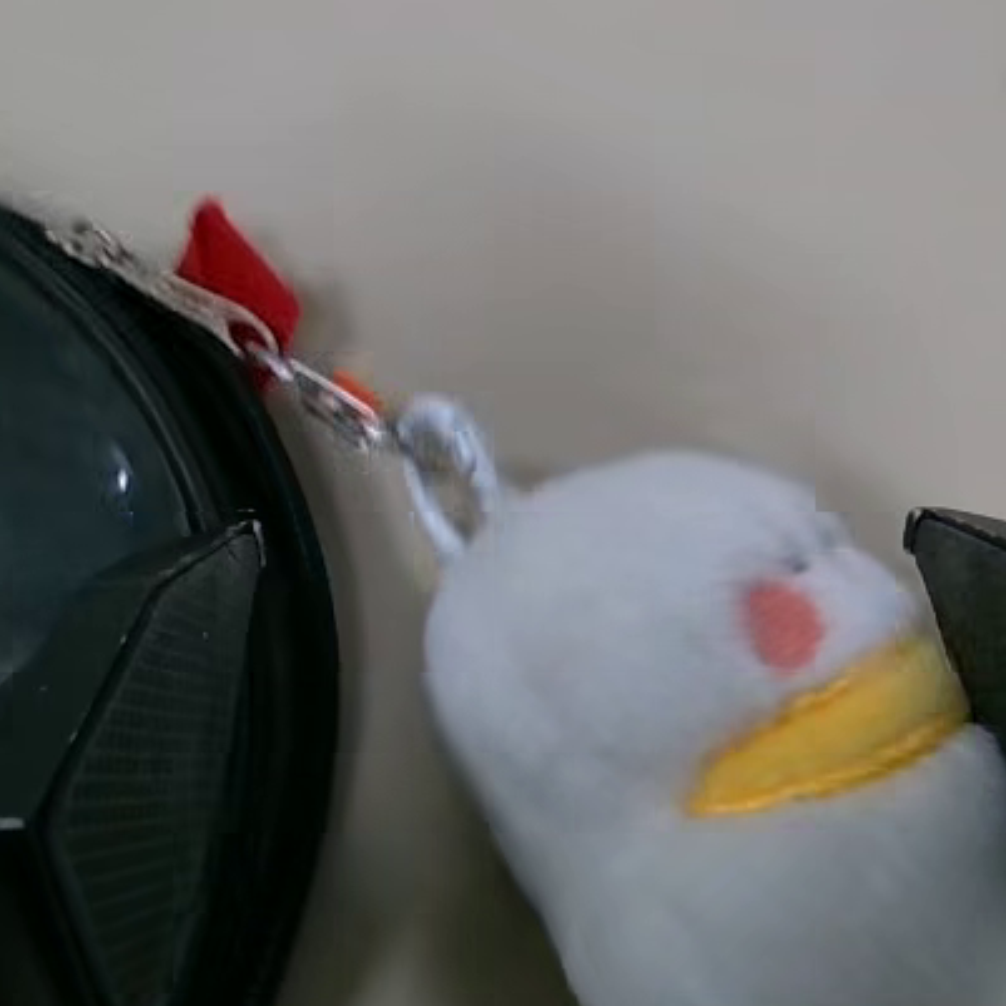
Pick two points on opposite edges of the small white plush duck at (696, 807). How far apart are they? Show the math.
Physical size ≈ 4.3 cm
Edge pixels: (530, 893), (953, 677)
Size in pixels = √((953 − 530)² + (893 − 677)²) = 475 px
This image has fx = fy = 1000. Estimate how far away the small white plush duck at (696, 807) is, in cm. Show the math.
Depth = focal length × physical size / size in pixels = 1000 × 4.3 / 475 = 9.1 cm
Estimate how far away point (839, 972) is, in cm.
7.5
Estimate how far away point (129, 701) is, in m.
0.070
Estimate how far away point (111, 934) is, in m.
0.066
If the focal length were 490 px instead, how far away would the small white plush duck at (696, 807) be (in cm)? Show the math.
Depth = focal length × physical size / size in pixels = 490 × 4.3 / 475 = 4.4 cm
